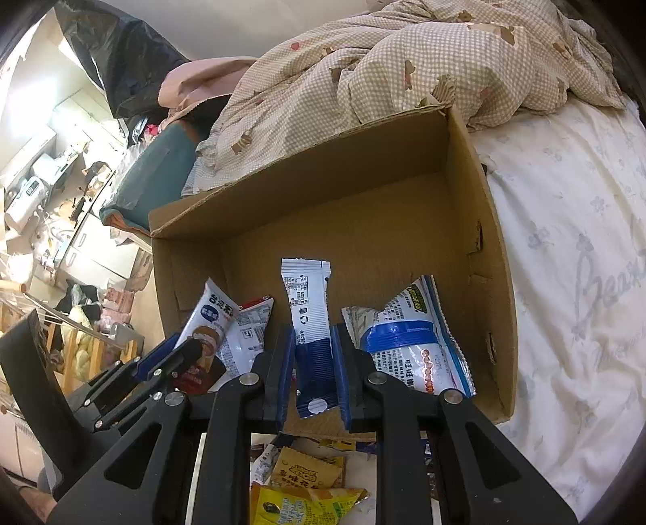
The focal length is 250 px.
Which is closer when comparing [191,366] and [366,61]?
[191,366]

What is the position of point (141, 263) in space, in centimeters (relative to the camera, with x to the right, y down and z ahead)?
(-178.3, -4.7, 213.5)

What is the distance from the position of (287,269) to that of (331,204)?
0.130 meters

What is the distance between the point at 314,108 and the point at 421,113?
1.121 ft

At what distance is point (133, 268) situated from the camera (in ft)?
7.192

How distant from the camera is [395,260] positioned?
0.212 m

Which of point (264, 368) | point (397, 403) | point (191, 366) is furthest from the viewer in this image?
point (191, 366)

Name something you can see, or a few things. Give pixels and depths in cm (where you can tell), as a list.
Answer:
- slim white-and-dark-blue packet (307,307): 12.3 cm
- bed (573,242)
- white-and-blue bag (412,343): 14.5 cm
- quilt (404,69): 24.3 cm

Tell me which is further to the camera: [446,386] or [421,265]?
[421,265]

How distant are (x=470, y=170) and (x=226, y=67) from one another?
1.030 meters

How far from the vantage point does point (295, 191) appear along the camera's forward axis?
0.198 m

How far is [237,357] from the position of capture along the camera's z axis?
0.696ft

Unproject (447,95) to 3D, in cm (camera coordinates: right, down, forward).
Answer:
(7.8, -10.0, 10.2)

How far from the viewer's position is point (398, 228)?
211mm

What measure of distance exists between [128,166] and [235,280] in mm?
826

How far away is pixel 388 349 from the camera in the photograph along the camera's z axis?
0.491 feet

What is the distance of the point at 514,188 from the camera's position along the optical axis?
0.199 meters

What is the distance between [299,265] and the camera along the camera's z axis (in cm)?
12.9
